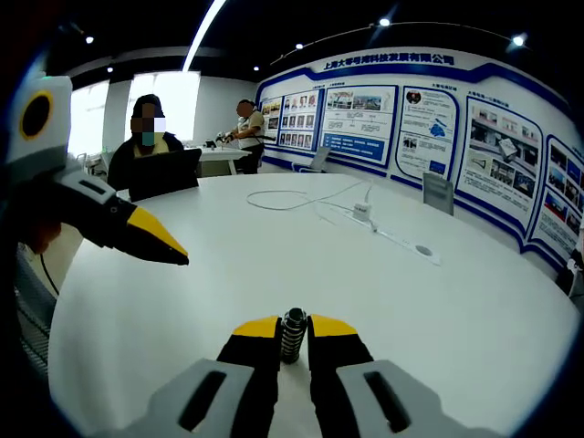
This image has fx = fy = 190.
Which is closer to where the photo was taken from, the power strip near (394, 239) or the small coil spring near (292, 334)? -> The small coil spring
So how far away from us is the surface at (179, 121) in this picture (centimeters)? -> 321 centimetres
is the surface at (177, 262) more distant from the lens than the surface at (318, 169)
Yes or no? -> No
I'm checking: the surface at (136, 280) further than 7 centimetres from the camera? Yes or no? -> Yes
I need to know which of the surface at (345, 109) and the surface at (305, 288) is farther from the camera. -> The surface at (345, 109)
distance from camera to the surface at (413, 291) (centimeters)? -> 22 centimetres
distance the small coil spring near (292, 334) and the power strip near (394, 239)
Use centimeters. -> 33 centimetres
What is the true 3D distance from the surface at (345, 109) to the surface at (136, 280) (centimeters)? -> 283 centimetres
